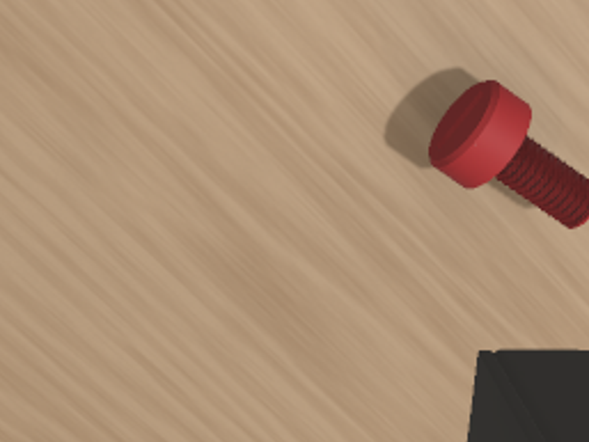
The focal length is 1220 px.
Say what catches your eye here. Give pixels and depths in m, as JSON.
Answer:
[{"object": "bolt", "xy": [505, 152], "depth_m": 0.223}]

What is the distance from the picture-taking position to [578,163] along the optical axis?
246mm

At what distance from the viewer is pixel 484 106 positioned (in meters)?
0.224

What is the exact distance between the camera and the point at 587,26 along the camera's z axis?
0.774ft

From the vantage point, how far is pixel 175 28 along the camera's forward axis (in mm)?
227
